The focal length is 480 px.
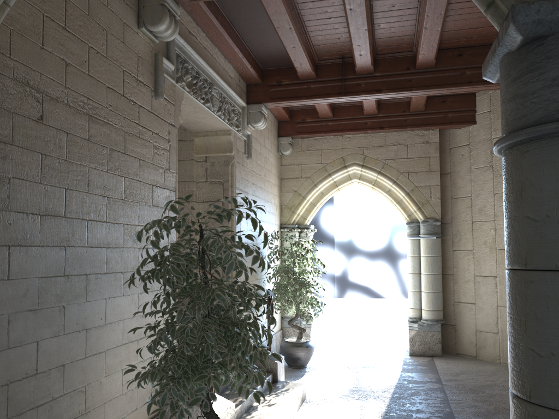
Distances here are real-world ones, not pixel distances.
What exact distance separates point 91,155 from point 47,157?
335 mm

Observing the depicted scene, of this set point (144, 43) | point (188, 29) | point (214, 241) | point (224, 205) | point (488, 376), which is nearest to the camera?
point (214, 241)

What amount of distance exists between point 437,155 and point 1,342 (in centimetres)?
560

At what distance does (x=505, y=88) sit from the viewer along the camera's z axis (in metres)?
0.92

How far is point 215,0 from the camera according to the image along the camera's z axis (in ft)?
12.4

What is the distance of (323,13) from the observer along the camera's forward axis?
13.3 ft

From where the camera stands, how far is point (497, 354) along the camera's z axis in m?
5.77

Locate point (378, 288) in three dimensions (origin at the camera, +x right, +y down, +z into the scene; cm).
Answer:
(167, 97, 821)

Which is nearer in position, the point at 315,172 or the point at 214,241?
the point at 214,241

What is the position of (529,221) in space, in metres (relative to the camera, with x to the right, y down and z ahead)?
(0.44, -0.02, 0.85)

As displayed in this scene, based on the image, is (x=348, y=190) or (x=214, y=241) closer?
(x=214, y=241)

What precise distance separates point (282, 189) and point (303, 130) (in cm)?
85

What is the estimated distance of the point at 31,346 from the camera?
2.04m

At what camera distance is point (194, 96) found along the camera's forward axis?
3771 mm

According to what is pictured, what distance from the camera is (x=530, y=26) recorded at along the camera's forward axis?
81cm

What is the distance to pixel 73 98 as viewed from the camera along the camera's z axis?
234cm

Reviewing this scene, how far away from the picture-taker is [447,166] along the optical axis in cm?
643

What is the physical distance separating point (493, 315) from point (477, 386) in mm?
1324

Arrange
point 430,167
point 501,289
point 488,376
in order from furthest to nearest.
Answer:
point 430,167 → point 501,289 → point 488,376

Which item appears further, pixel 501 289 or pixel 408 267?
pixel 408 267

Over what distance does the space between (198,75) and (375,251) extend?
205 inches

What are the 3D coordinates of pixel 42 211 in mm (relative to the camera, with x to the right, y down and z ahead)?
(-1037, -88, 2119)

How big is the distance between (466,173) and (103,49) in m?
4.90
